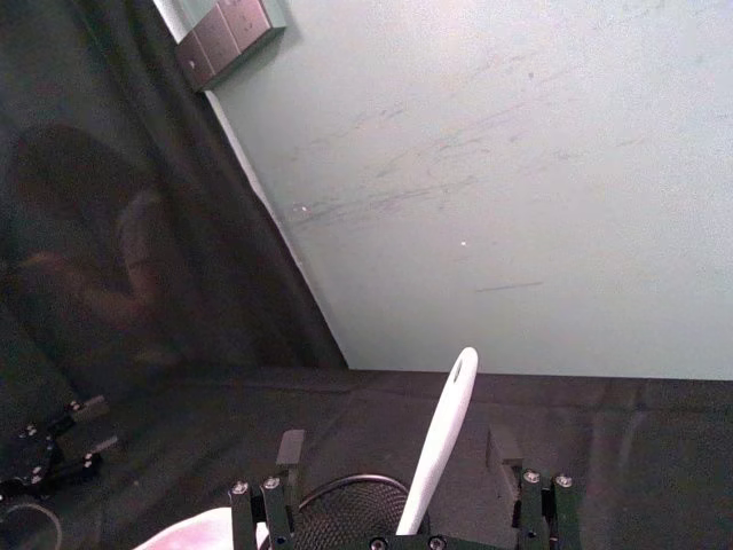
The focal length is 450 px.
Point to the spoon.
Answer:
(440, 440)

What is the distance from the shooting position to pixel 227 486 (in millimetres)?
463

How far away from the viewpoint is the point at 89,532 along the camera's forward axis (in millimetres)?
486

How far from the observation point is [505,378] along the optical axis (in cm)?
43.2

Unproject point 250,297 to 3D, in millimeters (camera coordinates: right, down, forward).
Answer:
(-252, 47, 985)

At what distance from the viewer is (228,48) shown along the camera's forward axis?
784 millimetres

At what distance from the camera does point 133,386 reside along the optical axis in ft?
2.92

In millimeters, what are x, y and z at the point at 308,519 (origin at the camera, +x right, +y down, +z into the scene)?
(-30, 129, 237)

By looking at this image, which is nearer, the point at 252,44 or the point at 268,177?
the point at 252,44

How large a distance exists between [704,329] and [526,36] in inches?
17.93

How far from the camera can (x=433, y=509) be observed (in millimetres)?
338

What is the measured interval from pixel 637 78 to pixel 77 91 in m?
0.89

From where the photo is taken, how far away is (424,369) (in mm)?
942

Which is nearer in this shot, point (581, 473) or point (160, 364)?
point (581, 473)

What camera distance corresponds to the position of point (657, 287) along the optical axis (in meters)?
0.61

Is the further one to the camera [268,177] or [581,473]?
[268,177]

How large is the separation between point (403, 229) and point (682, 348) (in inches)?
18.00

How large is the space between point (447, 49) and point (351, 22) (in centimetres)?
16.3
